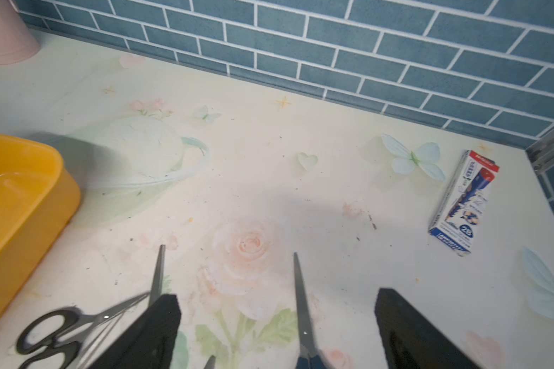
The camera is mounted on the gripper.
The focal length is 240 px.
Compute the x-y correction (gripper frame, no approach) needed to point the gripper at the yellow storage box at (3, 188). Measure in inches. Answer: Move the gripper 15 inches to the left and 3 inches down.
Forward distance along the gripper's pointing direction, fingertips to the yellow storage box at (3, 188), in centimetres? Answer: Close to 21 centimetres.
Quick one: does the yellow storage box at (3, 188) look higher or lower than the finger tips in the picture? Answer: The yellow storage box at (3, 188) is higher in the picture.
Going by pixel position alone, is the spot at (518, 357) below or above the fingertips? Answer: The spot at (518, 357) appears below the fingertips in the camera image.
